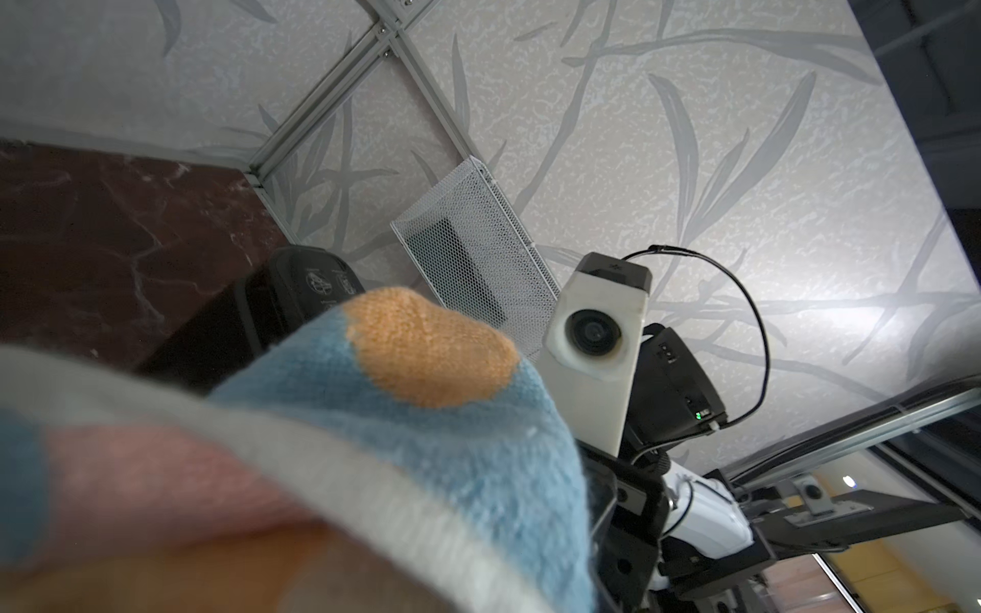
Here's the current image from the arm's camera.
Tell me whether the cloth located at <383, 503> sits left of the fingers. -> Yes
